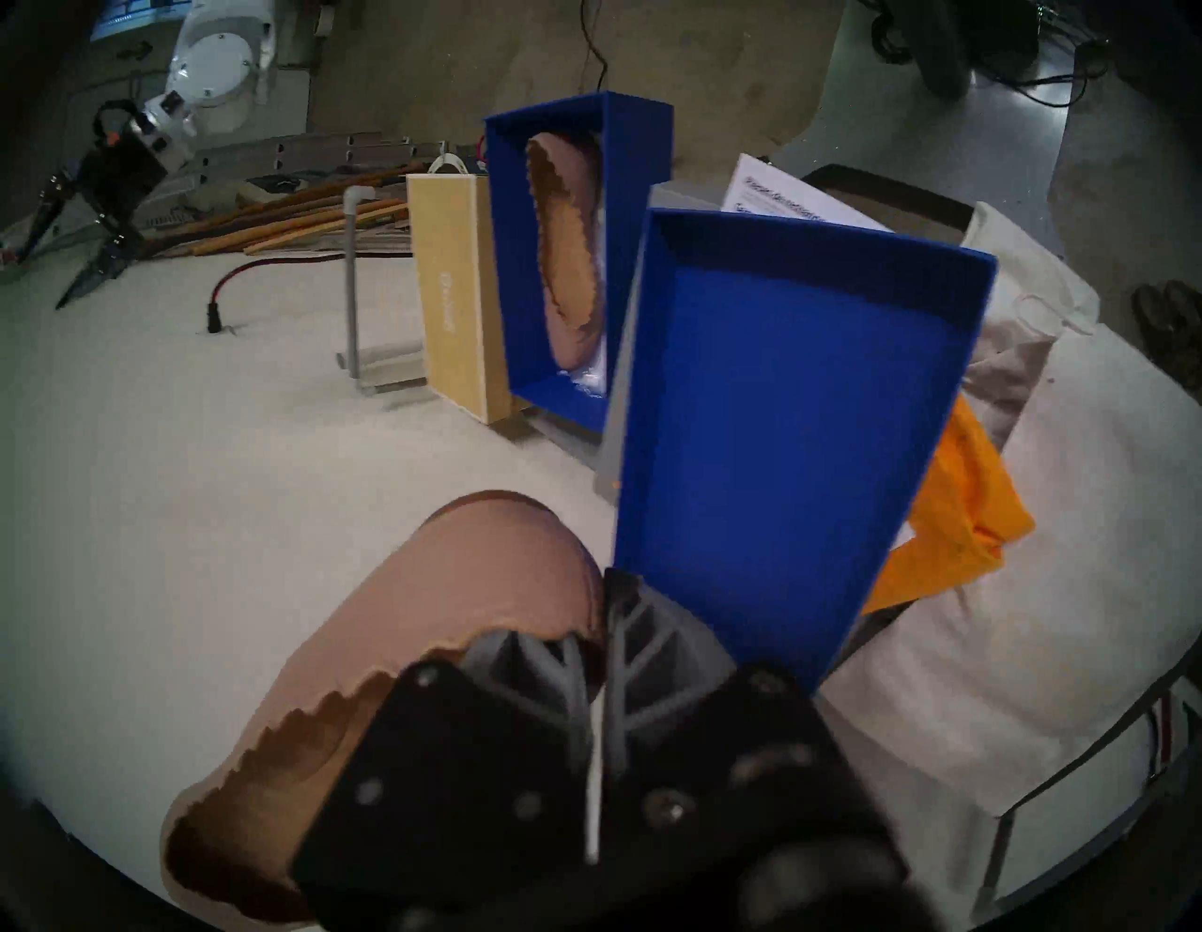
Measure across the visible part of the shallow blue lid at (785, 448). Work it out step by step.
Real size: about 17.5 cm
Edge pixels: (628, 416), (922, 476)
Size in the image = sqrt((922 - 628)^2 + (476 - 416)^2) = 300 px
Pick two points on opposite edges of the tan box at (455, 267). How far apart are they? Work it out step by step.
Real size: about 28.0 cm
Edge pixels: (442, 174), (477, 418)
Size in the image = sqrt((477 - 442)^2 + (418 - 174)^2) = 246 px
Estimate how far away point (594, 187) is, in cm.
41.0
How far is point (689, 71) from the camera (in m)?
1.15
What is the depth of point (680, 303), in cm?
28.3
